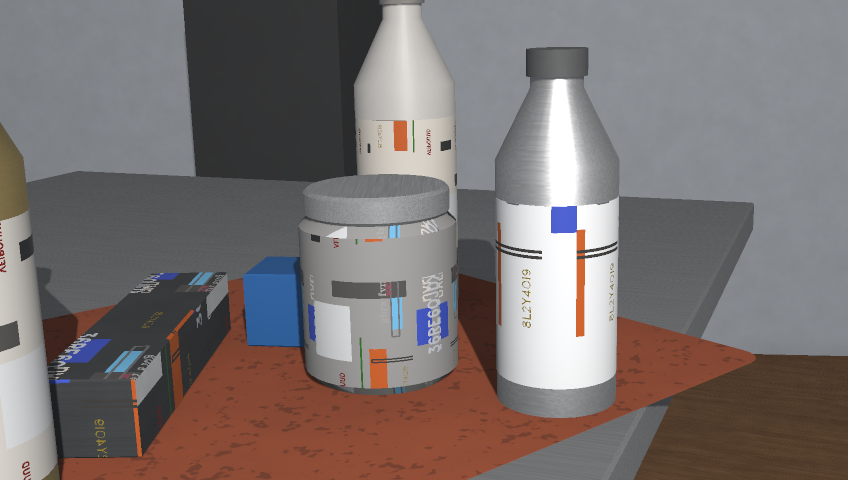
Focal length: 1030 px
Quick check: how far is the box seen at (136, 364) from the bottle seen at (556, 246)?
about 20.6 cm
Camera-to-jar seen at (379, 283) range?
about 52.3 cm
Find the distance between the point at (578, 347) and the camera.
about 49.9 cm
